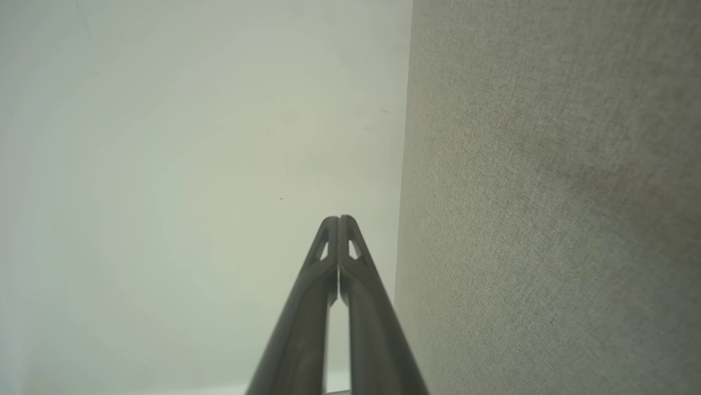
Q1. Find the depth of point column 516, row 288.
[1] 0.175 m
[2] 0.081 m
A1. 1

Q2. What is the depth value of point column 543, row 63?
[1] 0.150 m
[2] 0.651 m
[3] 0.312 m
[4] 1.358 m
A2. 1

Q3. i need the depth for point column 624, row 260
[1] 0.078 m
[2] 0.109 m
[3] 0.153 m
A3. 2

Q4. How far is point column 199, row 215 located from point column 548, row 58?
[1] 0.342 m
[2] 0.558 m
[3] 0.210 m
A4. 2

